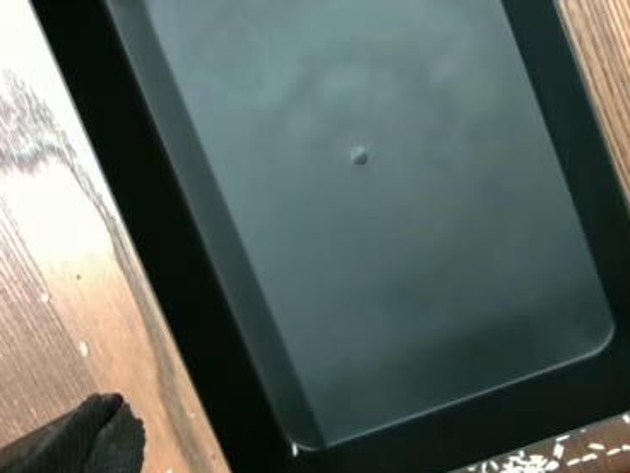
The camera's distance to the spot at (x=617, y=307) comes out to 23 cm.
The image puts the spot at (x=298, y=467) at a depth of 27 cm.
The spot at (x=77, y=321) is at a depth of 30 cm.
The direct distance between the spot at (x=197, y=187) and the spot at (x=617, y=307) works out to 20 cm.
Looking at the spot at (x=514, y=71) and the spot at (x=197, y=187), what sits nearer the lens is the spot at (x=514, y=71).
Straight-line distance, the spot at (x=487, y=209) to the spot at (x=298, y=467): 15 cm.
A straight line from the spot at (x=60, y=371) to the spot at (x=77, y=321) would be 3 cm long.
